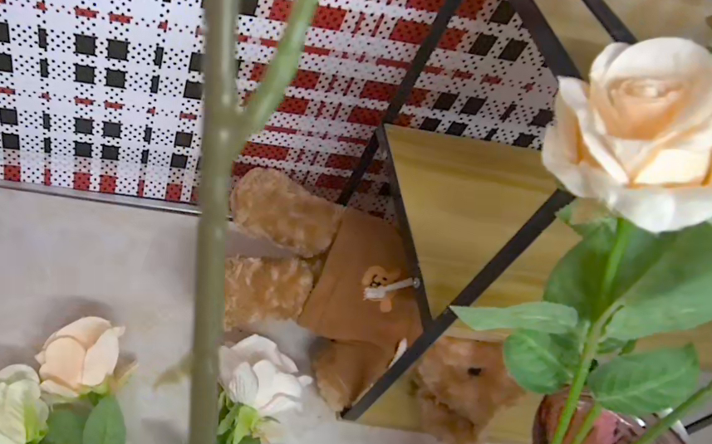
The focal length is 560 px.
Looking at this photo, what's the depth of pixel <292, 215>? It's about 51.9 cm away.
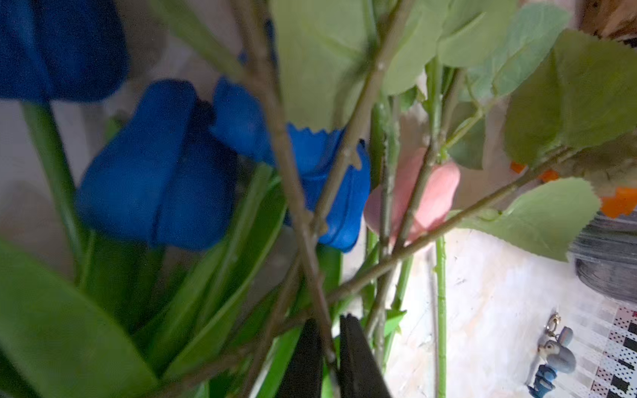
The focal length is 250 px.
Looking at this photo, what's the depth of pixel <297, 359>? It's about 7.4 cm away.
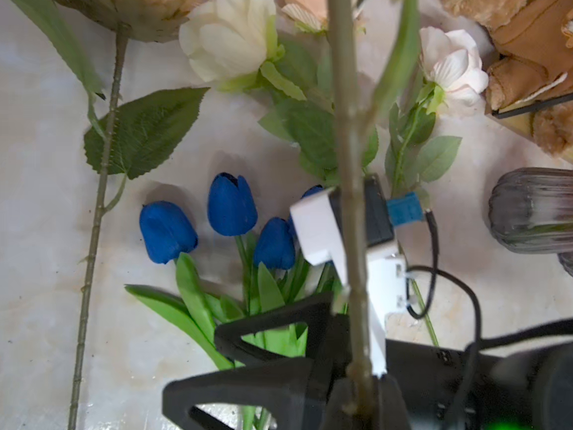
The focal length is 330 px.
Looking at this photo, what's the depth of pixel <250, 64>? It's about 26.7 cm away.
